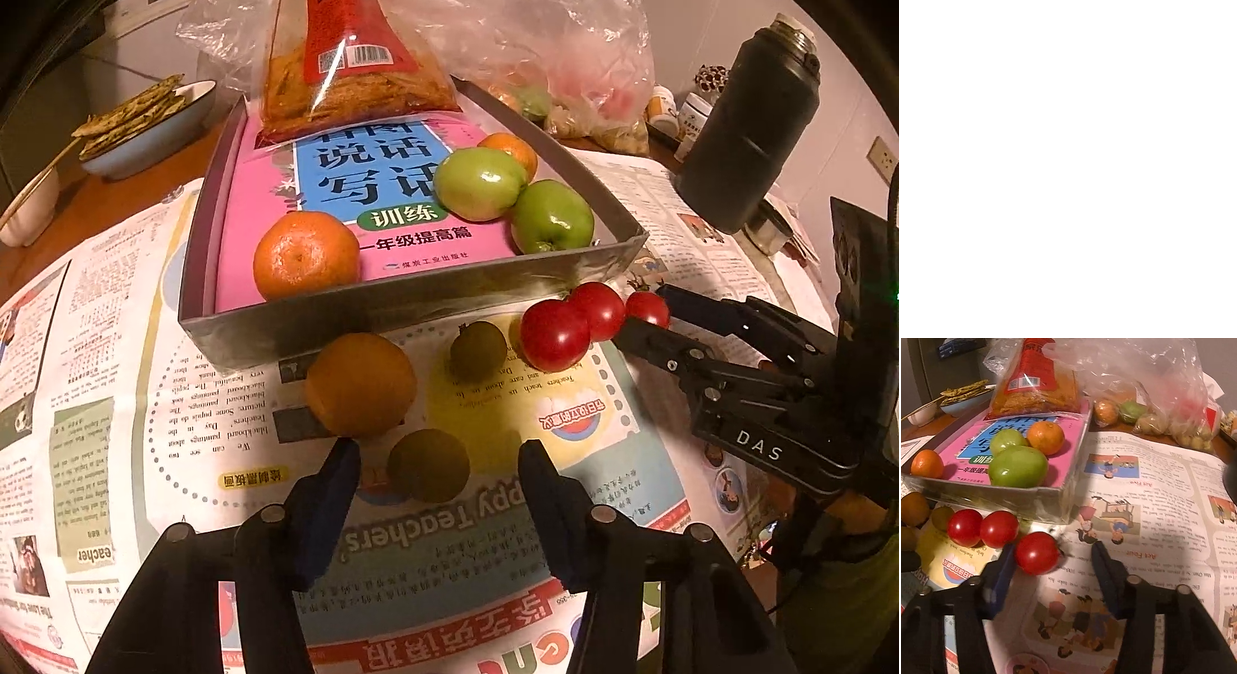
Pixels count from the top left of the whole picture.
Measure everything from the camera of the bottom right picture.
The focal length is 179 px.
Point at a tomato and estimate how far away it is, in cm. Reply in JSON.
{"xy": [1037, 552], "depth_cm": 10.6}
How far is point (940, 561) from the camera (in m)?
0.126
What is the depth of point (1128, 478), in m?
0.178
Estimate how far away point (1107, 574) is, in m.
0.081
